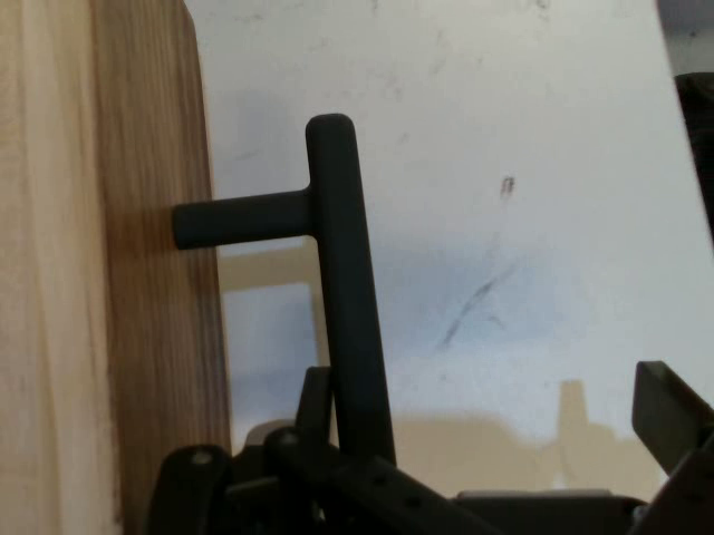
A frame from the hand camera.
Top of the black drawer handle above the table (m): 0.09
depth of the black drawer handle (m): 0.18
